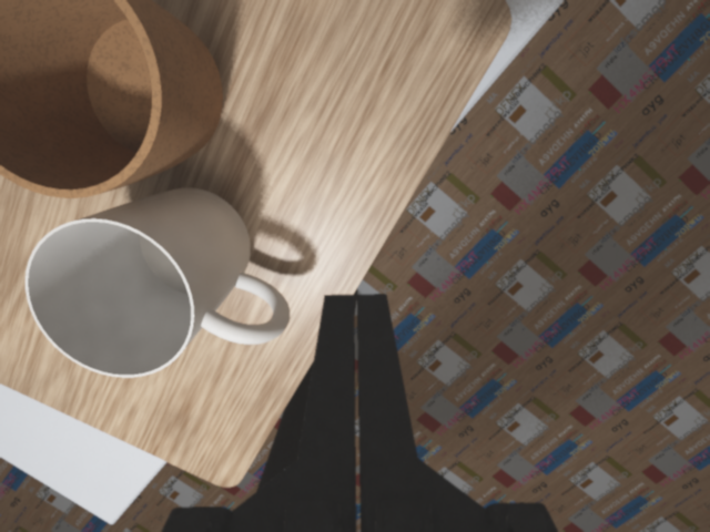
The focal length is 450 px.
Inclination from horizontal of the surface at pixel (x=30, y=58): 86°
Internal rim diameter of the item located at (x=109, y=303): 76 millimetres
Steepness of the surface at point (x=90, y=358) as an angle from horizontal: 90°
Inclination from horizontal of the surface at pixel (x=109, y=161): 85°
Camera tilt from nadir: 19°
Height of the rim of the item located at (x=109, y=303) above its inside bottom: 95 millimetres
